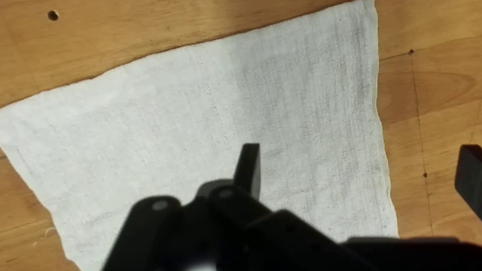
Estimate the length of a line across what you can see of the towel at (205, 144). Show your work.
True size ≈ 37.6 cm
Opposite edges: (18, 174), (379, 117)
Size in the image = sqrt((379 - 18)^2 + (174 - 117)^2) = 365 px
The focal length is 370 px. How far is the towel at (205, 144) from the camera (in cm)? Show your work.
Distance from the camera = focal length * true size / size in the image = 370 * 37.6 / 365 = 38.1 cm
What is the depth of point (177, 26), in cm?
34.8
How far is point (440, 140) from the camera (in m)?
0.422
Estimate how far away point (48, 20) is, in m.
0.331
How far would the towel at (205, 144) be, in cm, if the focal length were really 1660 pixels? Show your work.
Distance from the camera = focal length * true size / size in the image = 1660 * 37.6 / 365 = 171.0 cm
